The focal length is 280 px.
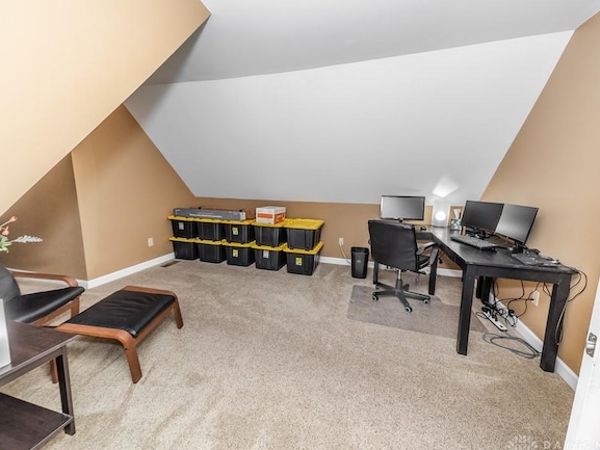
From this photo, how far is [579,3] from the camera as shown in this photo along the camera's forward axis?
177 centimetres

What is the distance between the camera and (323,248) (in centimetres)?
446

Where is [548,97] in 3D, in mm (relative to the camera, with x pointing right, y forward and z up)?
(2024, 2307, 1044)

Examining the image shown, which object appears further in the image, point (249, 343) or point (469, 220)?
point (469, 220)

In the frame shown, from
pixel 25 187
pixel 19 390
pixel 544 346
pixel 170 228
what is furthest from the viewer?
pixel 170 228

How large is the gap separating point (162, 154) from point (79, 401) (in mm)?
3378

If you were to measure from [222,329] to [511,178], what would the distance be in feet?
10.6

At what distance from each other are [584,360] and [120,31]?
2.17 metres

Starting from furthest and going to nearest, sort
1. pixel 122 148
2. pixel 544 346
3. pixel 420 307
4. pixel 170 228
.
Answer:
1. pixel 170 228
2. pixel 122 148
3. pixel 420 307
4. pixel 544 346

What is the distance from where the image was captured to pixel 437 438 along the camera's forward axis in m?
1.46

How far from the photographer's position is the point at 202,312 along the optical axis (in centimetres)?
277

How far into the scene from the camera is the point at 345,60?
2506 mm

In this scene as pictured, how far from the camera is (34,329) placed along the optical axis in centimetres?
139

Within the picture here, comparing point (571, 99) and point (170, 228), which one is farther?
point (170, 228)

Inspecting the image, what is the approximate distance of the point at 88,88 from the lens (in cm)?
129

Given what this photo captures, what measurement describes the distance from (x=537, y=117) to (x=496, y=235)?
47.5 inches

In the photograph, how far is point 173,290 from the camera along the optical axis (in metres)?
3.31

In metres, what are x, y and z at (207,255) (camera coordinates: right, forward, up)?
(-1.50, 4.40, -0.49)

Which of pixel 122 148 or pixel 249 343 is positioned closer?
pixel 249 343

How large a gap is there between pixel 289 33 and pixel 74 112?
1.57m

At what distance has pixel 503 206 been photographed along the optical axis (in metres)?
2.72

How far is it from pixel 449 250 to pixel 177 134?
140 inches

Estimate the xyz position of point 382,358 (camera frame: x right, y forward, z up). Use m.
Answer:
(0.62, 2.12, -1.02)
